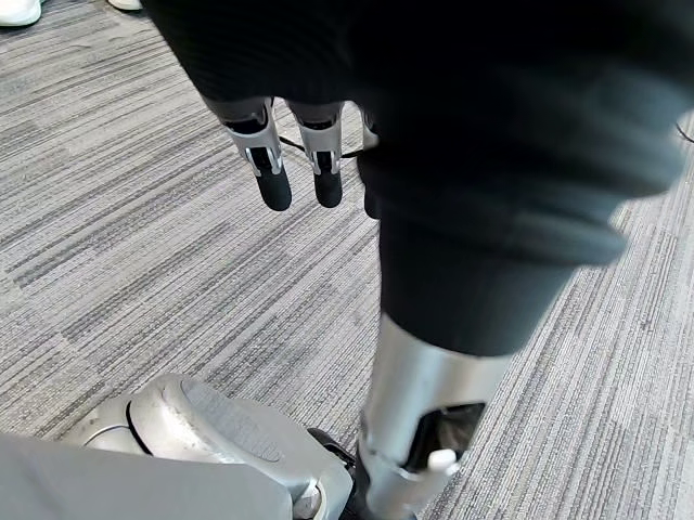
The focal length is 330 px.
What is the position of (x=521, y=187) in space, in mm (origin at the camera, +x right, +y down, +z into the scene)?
(31, -15, 62)

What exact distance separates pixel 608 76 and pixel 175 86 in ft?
2.805

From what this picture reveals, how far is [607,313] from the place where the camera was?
0.603m

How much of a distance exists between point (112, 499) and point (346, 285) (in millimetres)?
427

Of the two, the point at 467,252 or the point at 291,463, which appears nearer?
the point at 467,252

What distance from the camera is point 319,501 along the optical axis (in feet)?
0.656

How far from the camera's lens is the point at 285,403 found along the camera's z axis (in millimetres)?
430

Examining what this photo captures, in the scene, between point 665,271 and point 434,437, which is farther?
point 665,271

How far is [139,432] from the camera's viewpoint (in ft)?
0.601

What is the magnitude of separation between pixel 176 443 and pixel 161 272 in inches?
14.91

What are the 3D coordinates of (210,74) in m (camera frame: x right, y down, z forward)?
(-0.034, -0.046, 0.078)

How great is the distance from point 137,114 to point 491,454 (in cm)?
84.5

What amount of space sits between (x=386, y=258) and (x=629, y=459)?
1.917ft

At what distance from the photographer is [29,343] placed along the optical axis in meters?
0.410

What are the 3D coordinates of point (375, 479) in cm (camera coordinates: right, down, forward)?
(0.9, 10.0, 15.7)

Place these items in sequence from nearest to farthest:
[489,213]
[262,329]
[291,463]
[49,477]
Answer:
[489,213] < [49,477] < [291,463] < [262,329]

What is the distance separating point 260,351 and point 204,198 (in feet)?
0.968

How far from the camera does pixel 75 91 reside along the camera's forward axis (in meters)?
0.649

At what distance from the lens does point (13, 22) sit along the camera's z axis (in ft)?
2.352

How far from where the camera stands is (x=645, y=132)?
6.4cm

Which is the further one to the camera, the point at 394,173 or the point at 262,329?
the point at 262,329

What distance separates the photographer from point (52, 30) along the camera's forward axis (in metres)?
0.740

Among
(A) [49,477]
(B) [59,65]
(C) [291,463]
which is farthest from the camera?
(B) [59,65]
